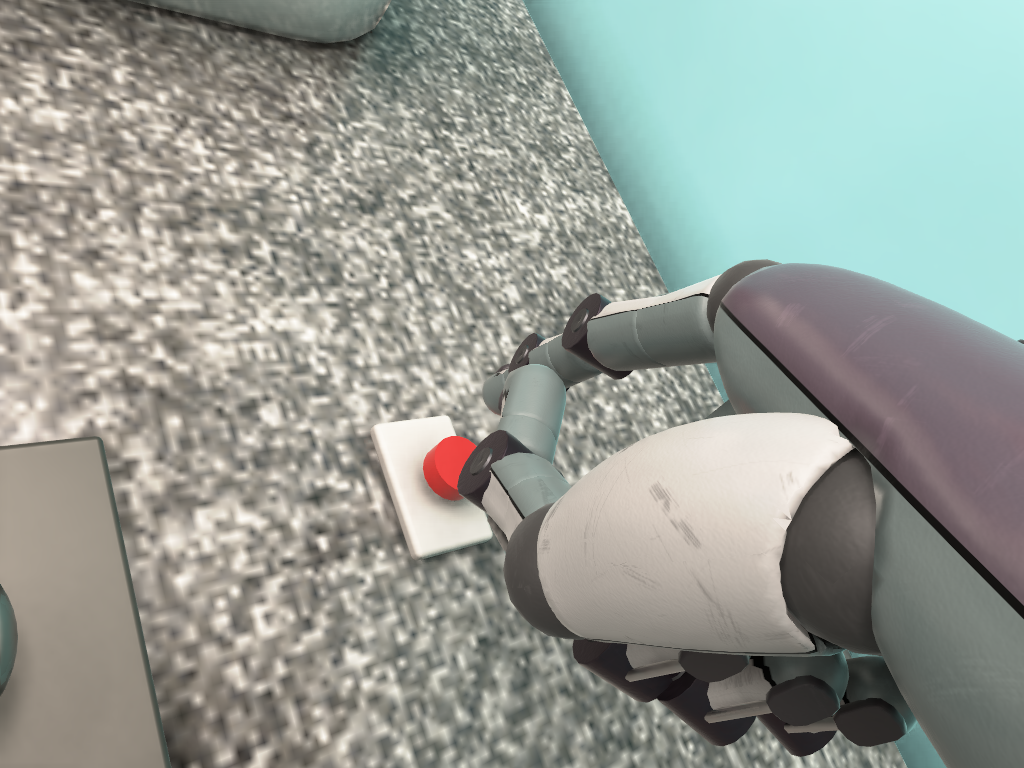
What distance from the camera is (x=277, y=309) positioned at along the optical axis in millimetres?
263

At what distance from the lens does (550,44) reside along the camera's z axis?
1.669 ft

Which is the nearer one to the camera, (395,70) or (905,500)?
(905,500)

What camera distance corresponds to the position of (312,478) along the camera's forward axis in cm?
24.0

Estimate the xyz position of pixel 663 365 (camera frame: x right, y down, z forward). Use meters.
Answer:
(0.032, -0.004, 0.159)

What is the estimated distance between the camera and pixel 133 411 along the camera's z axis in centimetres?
21.8

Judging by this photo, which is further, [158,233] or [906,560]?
[158,233]

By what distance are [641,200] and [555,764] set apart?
0.327 metres

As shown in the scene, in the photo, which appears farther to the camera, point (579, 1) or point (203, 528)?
point (579, 1)

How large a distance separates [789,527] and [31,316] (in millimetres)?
216

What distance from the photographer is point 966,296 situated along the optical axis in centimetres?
33.1

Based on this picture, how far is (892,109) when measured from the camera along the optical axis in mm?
348

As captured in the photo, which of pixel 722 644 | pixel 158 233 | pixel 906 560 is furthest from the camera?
pixel 158 233

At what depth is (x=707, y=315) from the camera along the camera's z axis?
13.5 cm

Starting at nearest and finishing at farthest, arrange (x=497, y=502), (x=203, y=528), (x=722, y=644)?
(x=722, y=644) → (x=497, y=502) → (x=203, y=528)

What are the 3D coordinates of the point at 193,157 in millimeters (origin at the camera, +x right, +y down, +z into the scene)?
(-115, -82, 274)

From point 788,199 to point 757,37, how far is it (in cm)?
8.8

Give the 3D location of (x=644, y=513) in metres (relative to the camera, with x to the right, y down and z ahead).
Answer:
(0.016, 0.016, 0.093)

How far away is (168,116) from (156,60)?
2.8 cm

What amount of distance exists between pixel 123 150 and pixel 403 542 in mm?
164

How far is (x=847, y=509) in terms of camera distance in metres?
0.077

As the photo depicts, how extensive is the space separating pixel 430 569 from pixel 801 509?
0.601ft

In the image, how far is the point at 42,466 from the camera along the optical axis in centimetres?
19.1
